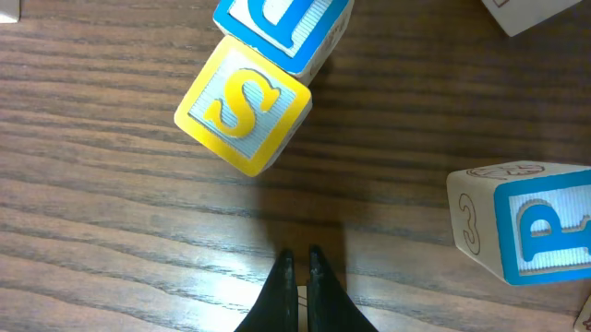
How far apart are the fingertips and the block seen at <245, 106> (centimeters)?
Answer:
5.4 centimetres.
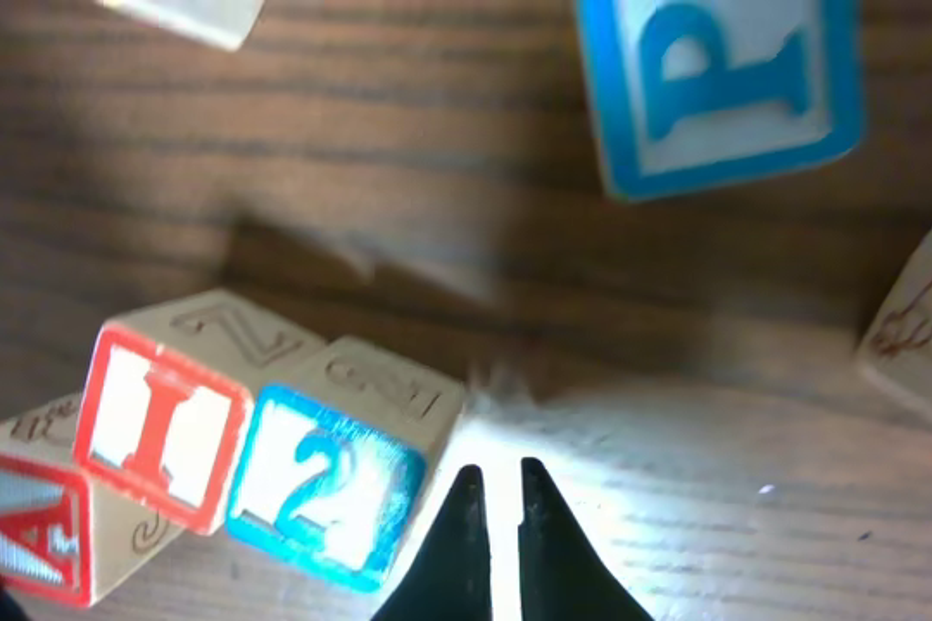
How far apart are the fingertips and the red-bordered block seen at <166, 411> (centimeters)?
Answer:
5.6 centimetres.
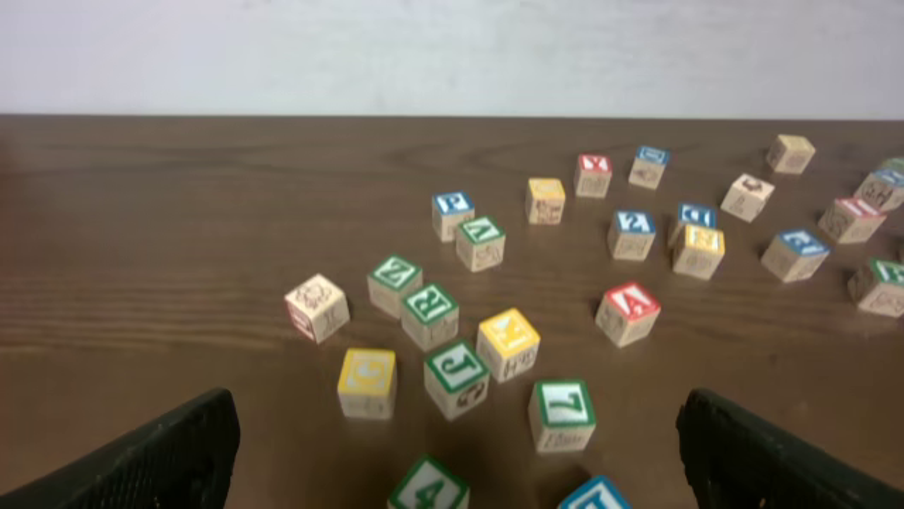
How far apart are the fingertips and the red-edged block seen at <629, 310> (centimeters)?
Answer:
25.1 centimetres.
